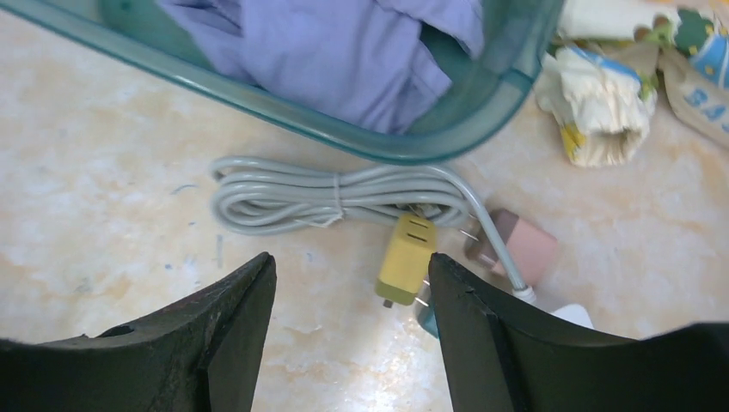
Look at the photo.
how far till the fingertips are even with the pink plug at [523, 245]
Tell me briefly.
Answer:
Looks like 5.9 centimeters.
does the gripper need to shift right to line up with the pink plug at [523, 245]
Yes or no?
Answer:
Yes
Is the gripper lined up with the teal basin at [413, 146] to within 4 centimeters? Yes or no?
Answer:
Yes
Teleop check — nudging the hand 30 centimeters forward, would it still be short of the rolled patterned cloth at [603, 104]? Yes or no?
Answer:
No
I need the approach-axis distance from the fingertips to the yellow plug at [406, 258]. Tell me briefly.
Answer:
Looks like 4.1 centimeters.
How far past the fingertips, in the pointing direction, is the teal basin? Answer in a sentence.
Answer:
That'd be 7.1 centimeters.
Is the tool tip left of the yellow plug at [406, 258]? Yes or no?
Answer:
Yes
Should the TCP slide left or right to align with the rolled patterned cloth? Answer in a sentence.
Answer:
It's right for the rolled patterned cloth.
